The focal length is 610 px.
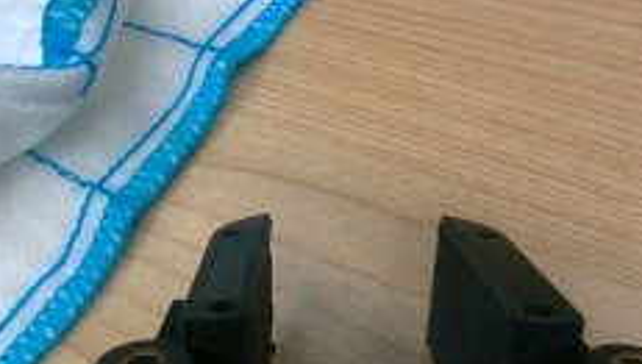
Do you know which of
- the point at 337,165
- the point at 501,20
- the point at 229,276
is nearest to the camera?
the point at 229,276

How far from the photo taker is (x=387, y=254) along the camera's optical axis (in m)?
0.121

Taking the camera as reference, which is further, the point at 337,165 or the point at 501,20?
the point at 501,20

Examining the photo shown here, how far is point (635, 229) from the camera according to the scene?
12.1 cm

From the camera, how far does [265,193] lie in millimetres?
131

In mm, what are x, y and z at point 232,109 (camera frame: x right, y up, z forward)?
(-21, 17, 145)

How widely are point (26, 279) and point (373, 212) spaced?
0.073 meters

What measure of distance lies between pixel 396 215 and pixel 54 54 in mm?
78

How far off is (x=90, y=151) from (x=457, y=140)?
0.083 m

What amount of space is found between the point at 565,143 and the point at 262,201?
0.218ft

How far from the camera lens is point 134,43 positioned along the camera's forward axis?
0.159 meters

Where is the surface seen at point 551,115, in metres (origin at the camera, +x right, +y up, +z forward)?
(0.051, 0.014, 0.138)

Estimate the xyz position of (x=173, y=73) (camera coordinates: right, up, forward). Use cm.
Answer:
(-3.7, 2.7, 15.1)

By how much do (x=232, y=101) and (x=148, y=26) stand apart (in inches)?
1.43

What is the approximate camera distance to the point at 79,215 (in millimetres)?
129

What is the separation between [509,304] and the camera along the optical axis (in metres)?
0.071

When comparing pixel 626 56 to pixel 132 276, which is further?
pixel 626 56

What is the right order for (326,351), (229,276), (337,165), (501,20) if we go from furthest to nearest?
(501,20) → (337,165) → (326,351) → (229,276)

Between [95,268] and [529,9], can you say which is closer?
[95,268]

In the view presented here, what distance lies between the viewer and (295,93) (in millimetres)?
146

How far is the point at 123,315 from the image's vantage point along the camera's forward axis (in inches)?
4.57

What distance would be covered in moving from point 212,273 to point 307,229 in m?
0.048

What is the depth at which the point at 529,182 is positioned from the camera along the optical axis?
129 millimetres
